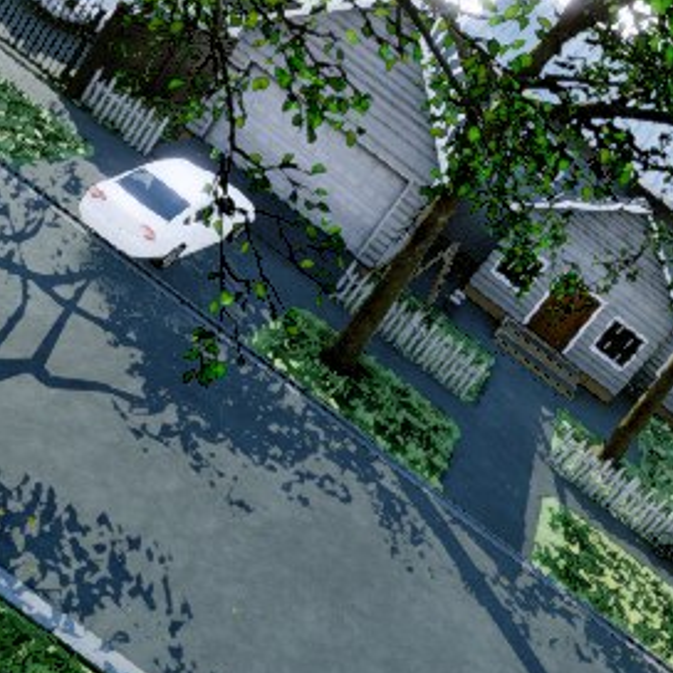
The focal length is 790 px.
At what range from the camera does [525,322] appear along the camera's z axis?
24808mm

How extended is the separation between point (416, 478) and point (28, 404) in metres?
6.85

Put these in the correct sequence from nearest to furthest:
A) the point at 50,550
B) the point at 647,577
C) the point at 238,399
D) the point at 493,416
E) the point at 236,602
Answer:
the point at 50,550
the point at 236,602
the point at 238,399
the point at 647,577
the point at 493,416

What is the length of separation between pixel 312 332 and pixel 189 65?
1042cm

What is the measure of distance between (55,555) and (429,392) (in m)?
9.93

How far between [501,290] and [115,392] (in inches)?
592

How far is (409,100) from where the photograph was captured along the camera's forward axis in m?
19.2

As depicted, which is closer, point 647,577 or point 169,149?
point 647,577

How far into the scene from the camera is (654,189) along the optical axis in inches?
968

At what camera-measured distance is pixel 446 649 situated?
11.8m

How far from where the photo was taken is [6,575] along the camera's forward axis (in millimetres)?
9314

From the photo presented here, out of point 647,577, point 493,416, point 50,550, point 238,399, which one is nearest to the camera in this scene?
point 50,550

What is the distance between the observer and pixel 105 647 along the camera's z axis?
30.2 ft

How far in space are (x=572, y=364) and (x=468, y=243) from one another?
5959 mm

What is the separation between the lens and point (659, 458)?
2336 cm

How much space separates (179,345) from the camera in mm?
14425

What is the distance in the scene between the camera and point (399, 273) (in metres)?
15.7

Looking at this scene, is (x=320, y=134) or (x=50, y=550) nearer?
(x=50, y=550)

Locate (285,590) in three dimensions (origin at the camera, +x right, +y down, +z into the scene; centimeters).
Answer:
(-52, 328, 1112)

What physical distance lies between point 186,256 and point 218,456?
18.9 ft

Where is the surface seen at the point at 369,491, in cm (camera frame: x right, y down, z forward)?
(71, 260, 1401)

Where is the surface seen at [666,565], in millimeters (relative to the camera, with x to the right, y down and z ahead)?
(7814, 5392, 17916)

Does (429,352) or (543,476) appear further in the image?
(429,352)
